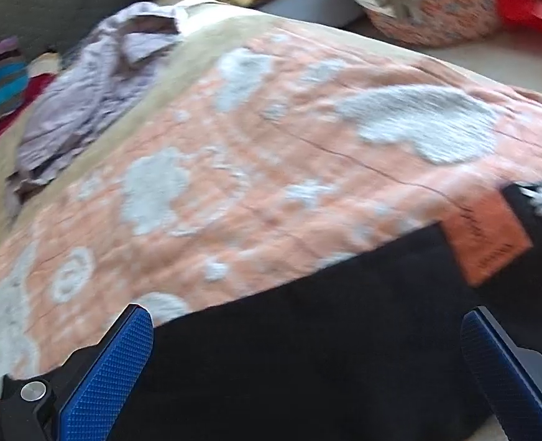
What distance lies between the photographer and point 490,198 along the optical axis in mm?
201

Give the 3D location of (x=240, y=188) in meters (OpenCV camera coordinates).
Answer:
(-0.027, -0.028, 0.334)

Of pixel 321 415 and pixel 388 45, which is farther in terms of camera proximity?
pixel 388 45

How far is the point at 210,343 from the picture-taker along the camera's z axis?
23.9cm

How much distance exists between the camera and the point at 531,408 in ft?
0.199

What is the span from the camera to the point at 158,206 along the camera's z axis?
1.232 ft

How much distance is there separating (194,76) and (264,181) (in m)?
0.355

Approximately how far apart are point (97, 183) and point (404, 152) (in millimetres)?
396

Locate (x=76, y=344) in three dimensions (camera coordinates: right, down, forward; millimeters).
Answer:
(-182, 115, 309)

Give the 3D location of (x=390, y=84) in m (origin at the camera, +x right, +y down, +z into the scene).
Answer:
(0.112, -0.130, 0.335)

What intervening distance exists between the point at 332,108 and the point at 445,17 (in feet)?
3.278

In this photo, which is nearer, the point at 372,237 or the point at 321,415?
the point at 321,415

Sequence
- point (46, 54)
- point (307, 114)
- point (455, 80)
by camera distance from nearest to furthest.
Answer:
1. point (455, 80)
2. point (307, 114)
3. point (46, 54)

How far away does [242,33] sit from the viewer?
0.616 meters

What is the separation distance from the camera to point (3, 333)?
37.3cm

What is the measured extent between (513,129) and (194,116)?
0.370 metres

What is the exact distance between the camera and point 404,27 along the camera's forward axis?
3.585 feet

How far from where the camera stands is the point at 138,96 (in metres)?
0.647

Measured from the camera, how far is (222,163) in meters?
0.373

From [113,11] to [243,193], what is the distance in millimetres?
1715

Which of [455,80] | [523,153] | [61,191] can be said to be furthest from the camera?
[61,191]

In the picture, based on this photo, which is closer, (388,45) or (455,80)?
(455,80)

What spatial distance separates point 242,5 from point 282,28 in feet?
2.781
